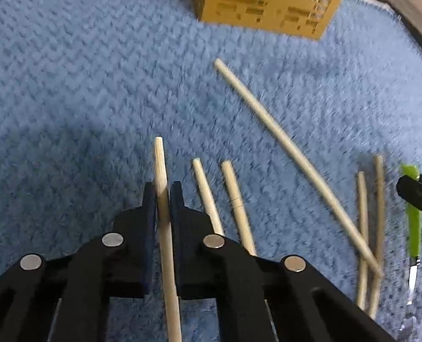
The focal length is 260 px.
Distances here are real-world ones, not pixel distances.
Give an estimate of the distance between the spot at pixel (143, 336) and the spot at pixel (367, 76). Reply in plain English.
The spot at pixel (367, 76) lies at a distance from the spot at pixel (143, 336) of about 34 cm.
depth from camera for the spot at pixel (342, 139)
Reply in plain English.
The spot at pixel (342, 139) appears at a camera distance of 21 cm.
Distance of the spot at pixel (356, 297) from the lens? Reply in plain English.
Relative to the camera, the spot at pixel (356, 297) sits at a depth of 16 cm.
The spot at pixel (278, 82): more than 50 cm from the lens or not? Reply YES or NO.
NO
